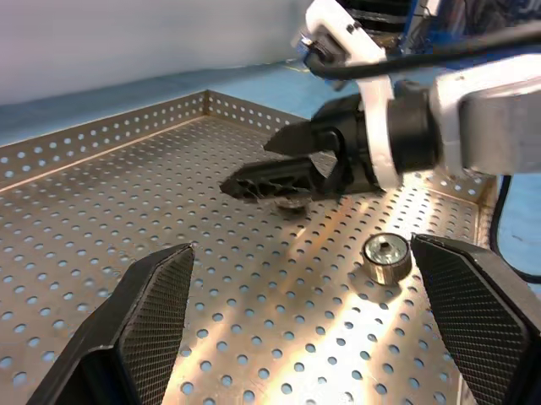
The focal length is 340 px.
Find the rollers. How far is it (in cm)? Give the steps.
Location: (387, 257)
Edge pixels: (383, 233), (391, 284)
Apparent size = sqrt((391 - 383)^2 + (284 - 233)^2) = 52 px
Physical size: about 4.0 cm
Depth = focal length * physical size / apparent size = 340 * 4.0 / 52 = 26.2 cm
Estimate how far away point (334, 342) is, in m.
0.215
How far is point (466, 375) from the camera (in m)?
0.078
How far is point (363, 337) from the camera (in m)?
0.221
